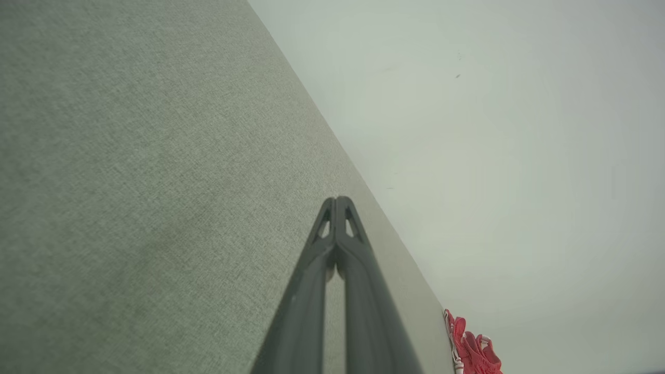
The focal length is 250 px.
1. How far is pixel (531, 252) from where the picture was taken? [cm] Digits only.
74.4
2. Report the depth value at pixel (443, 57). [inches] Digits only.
20.6
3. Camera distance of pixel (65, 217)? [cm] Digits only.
11.2
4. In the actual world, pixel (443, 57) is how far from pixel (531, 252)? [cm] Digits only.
63.4
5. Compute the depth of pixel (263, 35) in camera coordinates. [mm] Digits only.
387
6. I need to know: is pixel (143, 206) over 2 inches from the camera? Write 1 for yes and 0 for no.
1
